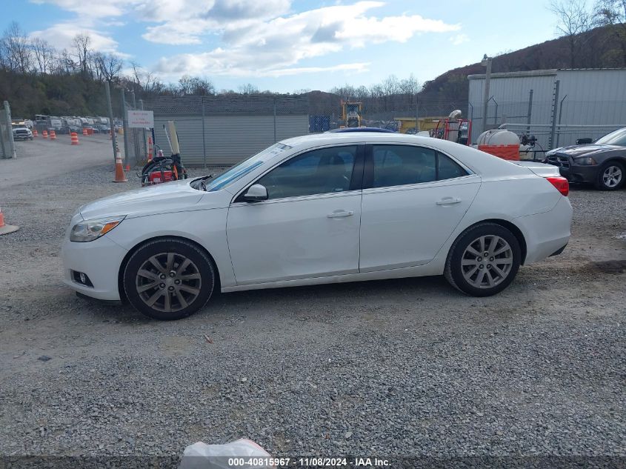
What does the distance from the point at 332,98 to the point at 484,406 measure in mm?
36249

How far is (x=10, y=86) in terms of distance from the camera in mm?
69438

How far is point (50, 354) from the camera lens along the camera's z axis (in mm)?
3889

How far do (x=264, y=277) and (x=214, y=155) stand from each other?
52.6 ft

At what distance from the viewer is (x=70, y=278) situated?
4574 mm

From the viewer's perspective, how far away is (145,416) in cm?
304

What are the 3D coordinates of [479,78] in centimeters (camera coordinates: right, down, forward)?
(765, -717, 2373)

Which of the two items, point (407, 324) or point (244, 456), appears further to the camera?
point (407, 324)

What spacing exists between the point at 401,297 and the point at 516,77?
20628 mm

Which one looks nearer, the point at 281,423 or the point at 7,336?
the point at 281,423

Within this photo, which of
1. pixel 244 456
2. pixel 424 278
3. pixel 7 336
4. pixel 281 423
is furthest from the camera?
pixel 424 278

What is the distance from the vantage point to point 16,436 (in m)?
2.86

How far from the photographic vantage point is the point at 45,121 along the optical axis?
5553 centimetres

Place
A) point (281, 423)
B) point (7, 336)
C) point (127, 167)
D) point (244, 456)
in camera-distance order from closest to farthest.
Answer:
point (244, 456) → point (281, 423) → point (7, 336) → point (127, 167)

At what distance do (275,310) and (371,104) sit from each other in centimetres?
3398

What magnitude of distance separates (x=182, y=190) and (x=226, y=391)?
2210 mm

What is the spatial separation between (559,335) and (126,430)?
3.23 meters

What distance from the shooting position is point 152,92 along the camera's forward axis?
50.8 metres

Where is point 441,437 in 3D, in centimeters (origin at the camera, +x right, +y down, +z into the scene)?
(70, 110, 281)

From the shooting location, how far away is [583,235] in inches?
293

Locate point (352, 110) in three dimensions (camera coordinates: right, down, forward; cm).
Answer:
(218, -688, 2875)

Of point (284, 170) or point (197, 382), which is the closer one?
point (197, 382)

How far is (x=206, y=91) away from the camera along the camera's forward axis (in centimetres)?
4403
